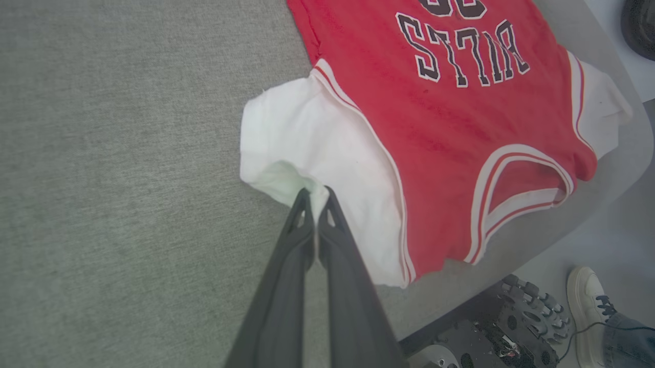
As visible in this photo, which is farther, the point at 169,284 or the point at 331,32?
the point at 331,32

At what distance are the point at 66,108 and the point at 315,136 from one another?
14.3 centimetres

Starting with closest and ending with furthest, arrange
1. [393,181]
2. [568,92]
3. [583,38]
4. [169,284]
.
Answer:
[169,284] → [393,181] → [568,92] → [583,38]

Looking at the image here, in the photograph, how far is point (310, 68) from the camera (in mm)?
185

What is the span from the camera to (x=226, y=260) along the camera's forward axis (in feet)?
0.48

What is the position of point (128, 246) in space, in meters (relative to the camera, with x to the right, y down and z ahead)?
(-0.106, 0.038, 0.132)

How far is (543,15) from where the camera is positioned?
320 millimetres

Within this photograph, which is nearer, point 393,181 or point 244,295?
point 244,295

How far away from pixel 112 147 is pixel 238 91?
0.258ft

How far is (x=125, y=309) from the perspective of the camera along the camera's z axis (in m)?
0.13

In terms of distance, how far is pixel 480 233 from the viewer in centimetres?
19.4

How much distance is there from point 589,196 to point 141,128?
43.9cm

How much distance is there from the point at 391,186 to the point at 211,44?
155 mm

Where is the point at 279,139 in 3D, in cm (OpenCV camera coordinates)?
(-2.9, -2.3, 15.6)

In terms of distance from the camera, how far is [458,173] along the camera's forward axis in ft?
0.65

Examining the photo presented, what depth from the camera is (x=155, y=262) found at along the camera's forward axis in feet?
0.44

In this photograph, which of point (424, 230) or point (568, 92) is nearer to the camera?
point (424, 230)

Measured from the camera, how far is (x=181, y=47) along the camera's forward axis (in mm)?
160

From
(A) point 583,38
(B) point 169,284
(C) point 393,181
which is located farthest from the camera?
(A) point 583,38

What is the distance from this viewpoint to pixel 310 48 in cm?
18.7

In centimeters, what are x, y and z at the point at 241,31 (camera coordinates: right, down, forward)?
(-6.0, -10.2, 17.6)

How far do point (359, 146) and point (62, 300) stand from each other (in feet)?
0.61

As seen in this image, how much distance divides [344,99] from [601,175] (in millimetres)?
352
